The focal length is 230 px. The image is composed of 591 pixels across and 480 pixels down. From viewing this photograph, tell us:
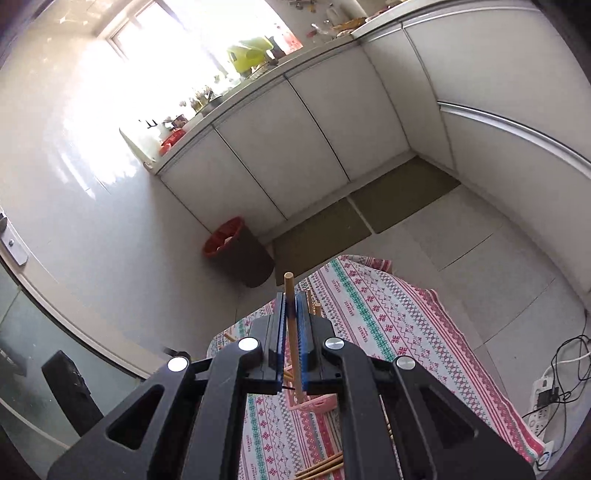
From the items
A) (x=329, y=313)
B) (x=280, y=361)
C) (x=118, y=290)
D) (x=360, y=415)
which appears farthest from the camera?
(x=118, y=290)

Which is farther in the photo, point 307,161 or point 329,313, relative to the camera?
point 307,161

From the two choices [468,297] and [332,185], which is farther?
[332,185]

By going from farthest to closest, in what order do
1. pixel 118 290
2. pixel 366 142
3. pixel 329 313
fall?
1. pixel 366 142
2. pixel 118 290
3. pixel 329 313

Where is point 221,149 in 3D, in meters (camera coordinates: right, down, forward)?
(-0.334, -0.447, 0.970)

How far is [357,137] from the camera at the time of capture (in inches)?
39.18

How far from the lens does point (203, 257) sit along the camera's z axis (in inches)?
42.14

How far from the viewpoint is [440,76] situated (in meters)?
0.45

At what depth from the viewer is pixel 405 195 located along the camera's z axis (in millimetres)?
956

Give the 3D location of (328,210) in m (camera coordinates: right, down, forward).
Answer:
(0.201, -0.184, 1.222)

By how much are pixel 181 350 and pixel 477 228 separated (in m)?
1.14

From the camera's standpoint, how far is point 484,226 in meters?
0.60

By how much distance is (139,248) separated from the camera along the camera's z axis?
726 millimetres

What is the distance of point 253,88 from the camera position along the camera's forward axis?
0.81 meters

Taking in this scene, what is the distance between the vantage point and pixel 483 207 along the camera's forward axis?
0.65 meters

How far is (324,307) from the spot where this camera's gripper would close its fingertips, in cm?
38.2

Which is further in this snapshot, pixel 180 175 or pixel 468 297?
pixel 180 175

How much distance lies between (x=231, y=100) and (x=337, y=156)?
57.4cm

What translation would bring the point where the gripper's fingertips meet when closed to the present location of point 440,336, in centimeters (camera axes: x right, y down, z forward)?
(25.0, 11.9, 17.4)

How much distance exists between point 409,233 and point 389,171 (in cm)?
48.6

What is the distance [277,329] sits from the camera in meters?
0.09

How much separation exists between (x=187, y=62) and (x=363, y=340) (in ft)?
6.13

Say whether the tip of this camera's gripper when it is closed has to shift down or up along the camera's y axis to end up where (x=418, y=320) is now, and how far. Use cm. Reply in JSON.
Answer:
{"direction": "down", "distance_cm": 10.0}

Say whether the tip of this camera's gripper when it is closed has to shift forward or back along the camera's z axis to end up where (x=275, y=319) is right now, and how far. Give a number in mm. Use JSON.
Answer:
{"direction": "back", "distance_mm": 34}

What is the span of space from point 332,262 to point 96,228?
2.538 feet

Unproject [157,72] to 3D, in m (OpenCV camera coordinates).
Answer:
(-0.990, -1.269, 1.086)

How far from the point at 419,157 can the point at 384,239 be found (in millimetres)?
608
